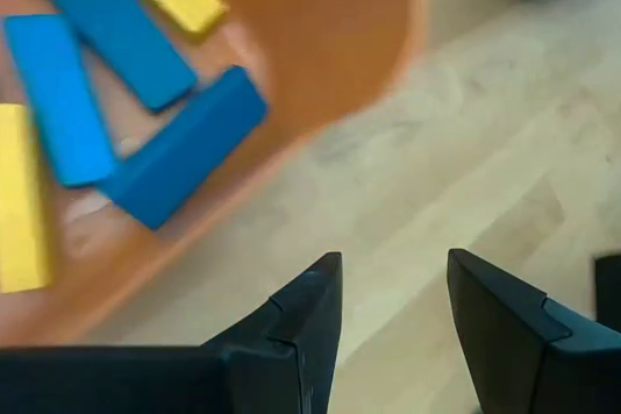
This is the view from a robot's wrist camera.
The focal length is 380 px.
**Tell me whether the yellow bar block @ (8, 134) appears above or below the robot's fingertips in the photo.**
Above

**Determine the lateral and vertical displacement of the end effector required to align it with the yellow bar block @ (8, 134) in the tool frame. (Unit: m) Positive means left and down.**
(+0.149, -0.032)

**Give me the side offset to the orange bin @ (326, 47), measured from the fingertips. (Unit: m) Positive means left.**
+0.024

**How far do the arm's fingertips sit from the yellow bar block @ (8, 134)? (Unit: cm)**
16.1

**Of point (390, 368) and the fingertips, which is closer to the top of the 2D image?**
The fingertips

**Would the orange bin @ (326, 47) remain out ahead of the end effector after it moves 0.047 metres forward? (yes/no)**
Yes

